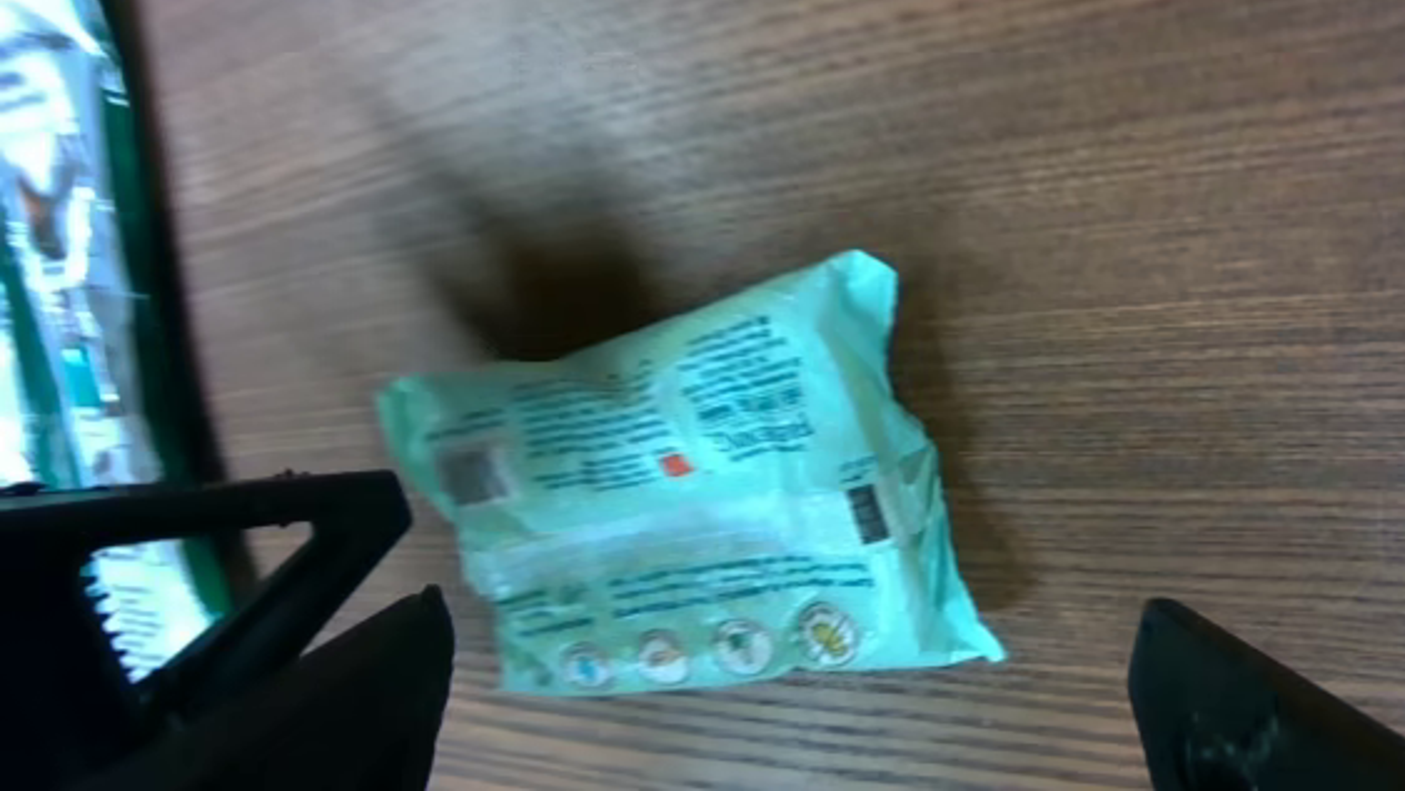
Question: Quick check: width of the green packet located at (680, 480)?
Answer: Maybe 7.3 cm.

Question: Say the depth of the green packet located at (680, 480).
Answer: It's 15.7 cm away.

